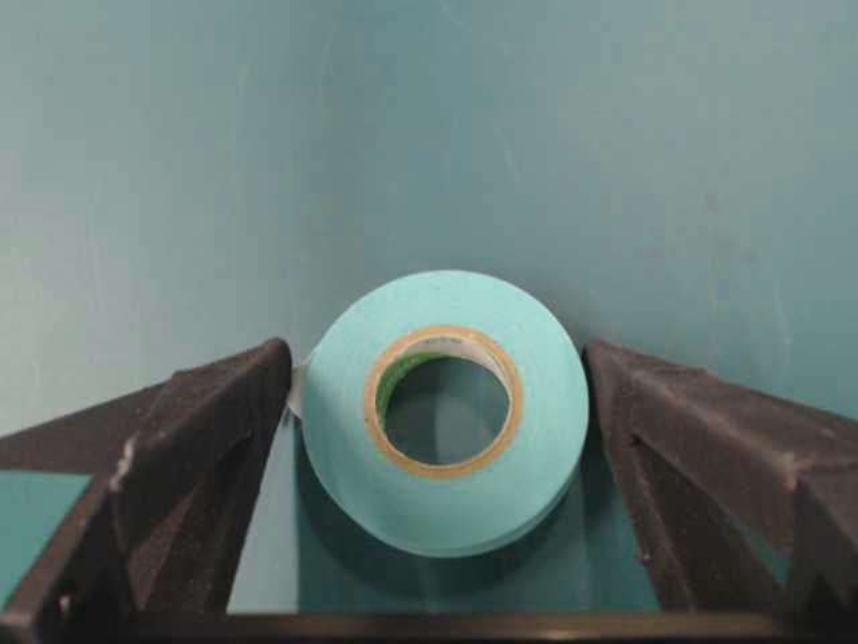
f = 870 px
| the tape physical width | 2 inches |
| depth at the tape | 6 inches |
